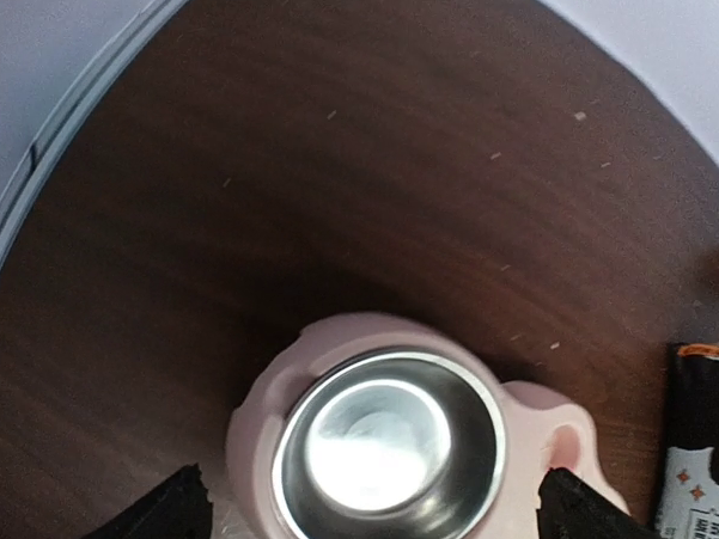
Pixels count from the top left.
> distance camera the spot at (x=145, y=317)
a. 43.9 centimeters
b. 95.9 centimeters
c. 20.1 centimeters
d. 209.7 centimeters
c
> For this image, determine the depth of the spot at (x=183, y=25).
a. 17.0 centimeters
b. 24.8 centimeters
b
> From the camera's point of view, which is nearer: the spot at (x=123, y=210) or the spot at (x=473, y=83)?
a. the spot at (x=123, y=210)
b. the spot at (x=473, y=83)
a
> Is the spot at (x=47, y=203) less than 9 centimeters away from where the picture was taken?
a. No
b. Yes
a
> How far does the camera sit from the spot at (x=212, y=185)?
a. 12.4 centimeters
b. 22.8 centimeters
b
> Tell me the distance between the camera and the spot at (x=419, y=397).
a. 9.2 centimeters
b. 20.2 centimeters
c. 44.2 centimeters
b
